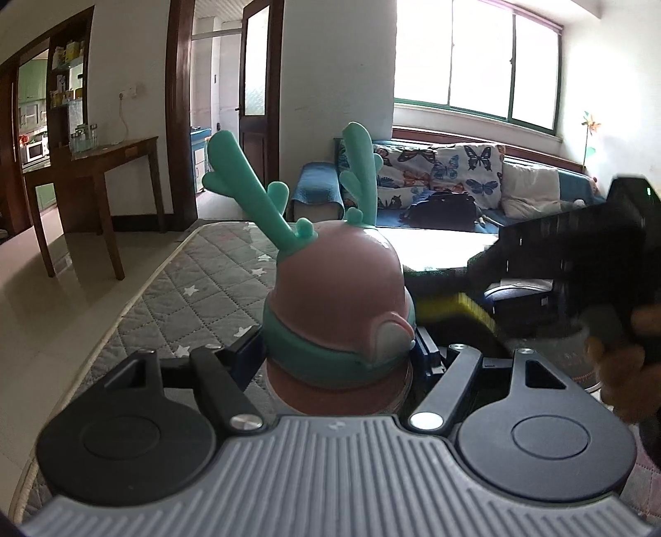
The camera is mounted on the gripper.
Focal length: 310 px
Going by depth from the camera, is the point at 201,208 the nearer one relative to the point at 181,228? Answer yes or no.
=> no
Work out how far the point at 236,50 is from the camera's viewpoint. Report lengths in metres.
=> 3.39 m
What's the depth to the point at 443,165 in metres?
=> 1.93 m
